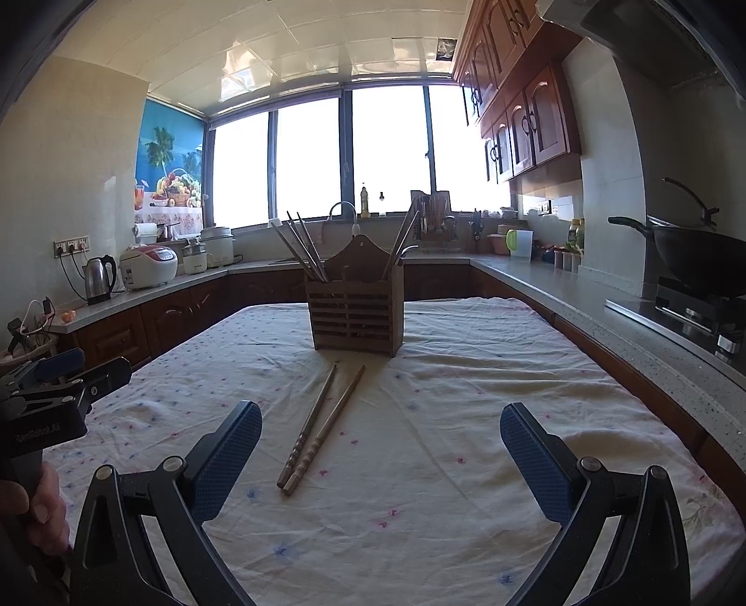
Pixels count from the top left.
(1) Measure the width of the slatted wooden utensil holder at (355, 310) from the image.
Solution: 15.6 centimetres.
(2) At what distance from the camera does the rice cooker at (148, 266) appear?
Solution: 104.4 centimetres.
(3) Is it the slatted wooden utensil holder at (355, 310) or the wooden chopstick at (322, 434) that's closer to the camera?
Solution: The wooden chopstick.
